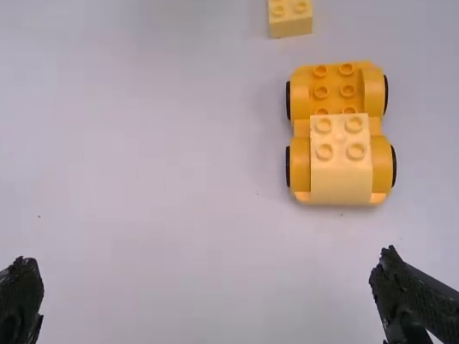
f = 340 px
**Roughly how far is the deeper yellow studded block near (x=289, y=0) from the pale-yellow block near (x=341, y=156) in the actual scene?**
Somewhere around 5.3 in.

